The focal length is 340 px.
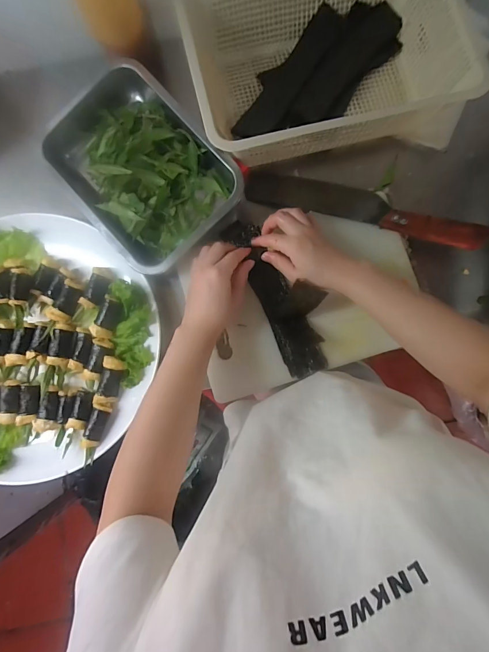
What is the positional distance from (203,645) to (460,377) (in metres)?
0.31

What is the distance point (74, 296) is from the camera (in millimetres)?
468

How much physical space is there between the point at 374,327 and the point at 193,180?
32.1 cm

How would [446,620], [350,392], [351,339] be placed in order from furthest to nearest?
[351,339] → [350,392] → [446,620]

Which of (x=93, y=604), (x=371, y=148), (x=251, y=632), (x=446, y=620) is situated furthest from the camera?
(x=371, y=148)

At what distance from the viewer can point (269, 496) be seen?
25.4 cm

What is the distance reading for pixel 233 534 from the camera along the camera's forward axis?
0.736 feet

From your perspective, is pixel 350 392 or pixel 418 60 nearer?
pixel 350 392

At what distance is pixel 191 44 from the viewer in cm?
40.8

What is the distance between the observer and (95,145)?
50.6 centimetres

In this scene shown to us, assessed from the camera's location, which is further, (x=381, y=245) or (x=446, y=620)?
(x=381, y=245)

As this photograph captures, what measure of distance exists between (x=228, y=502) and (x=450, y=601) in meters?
0.14

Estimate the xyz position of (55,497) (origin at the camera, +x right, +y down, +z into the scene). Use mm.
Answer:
(-436, 397, 824)

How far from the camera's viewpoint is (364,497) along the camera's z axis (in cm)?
21.1

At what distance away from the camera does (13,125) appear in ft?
1.82

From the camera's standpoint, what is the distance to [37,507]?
75.6 centimetres

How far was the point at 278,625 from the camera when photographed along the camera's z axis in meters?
0.18

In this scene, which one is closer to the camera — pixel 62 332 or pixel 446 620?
pixel 446 620

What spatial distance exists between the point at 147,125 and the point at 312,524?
0.50 m

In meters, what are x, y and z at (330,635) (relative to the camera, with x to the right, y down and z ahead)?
(0.044, 0.156, 0.172)

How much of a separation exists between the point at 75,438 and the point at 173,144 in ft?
1.33

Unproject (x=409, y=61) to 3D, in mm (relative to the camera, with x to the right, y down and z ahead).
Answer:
(238, -379, 466)

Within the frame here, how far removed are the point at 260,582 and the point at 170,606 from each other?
0.06 metres
